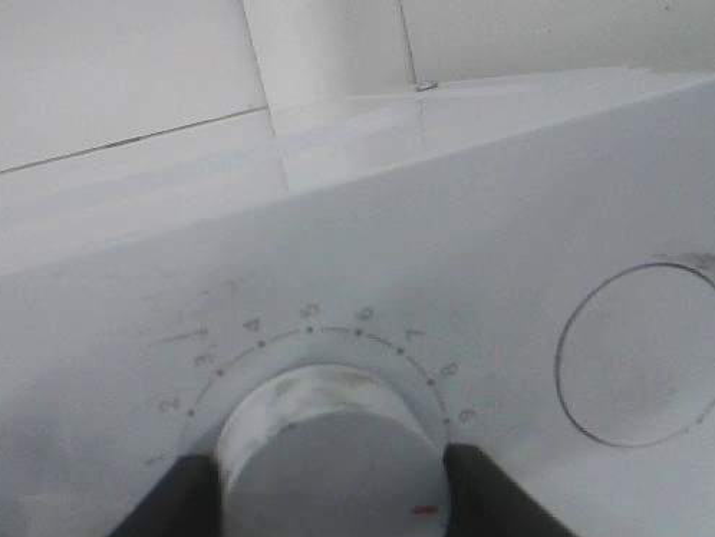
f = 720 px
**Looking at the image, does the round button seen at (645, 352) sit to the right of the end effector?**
yes

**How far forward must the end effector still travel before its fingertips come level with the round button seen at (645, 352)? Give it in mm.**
around 17 mm

